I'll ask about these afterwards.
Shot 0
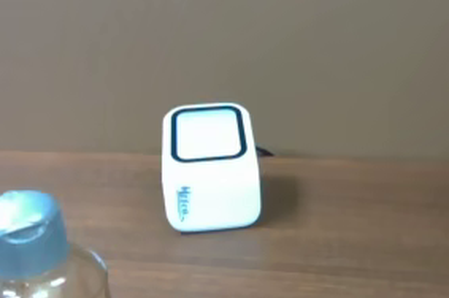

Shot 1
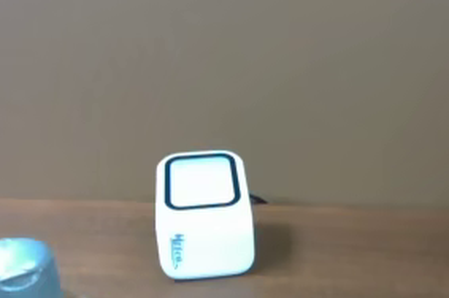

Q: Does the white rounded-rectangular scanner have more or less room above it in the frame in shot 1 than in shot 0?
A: More.
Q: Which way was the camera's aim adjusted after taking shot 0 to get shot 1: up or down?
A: Up.
